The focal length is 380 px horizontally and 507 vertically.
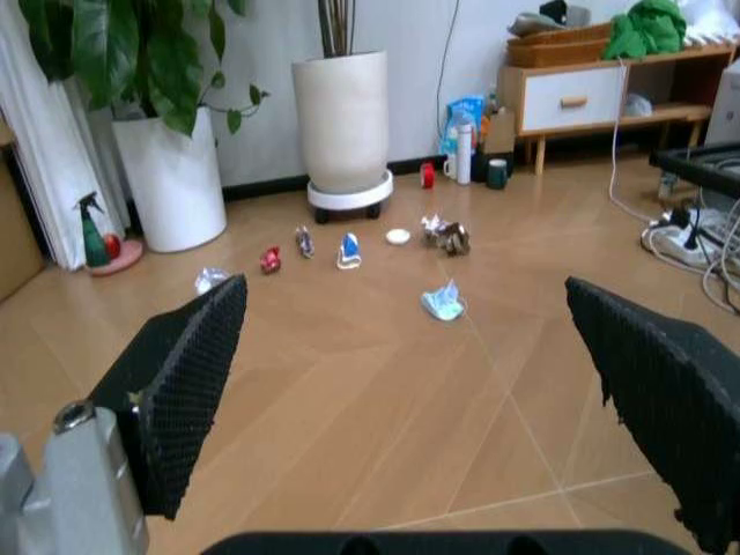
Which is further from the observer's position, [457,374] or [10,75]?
[10,75]

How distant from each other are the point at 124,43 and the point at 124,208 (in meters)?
0.75

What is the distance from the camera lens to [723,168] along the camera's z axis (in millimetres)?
1322

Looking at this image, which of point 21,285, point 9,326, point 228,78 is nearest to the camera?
point 9,326

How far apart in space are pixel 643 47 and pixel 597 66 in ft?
0.80

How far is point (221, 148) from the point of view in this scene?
6.262ft

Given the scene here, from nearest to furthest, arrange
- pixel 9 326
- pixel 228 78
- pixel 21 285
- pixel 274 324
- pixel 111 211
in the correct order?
pixel 274 324 → pixel 9 326 → pixel 21 285 → pixel 111 211 → pixel 228 78

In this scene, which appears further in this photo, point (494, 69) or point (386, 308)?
point (494, 69)

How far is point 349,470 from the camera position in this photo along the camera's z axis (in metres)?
0.70

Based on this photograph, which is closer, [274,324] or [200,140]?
[274,324]

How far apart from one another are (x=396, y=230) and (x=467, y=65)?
0.92 m

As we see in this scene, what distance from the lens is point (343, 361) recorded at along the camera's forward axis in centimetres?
93.5

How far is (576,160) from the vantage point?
1976mm

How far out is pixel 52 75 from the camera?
4.271 feet

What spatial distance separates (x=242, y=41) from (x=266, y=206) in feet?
1.96

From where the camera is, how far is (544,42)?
64.80 inches

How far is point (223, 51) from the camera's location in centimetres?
163.9

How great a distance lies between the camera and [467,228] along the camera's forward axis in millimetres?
1448

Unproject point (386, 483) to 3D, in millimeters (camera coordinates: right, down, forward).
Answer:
(33, 277, 669)

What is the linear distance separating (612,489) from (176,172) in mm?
1538

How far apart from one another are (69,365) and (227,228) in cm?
78.3

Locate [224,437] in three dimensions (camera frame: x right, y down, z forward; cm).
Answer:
(-30.5, 25.1, 78.3)

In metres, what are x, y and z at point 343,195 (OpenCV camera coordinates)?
(-0.101, -0.258, 1.536)
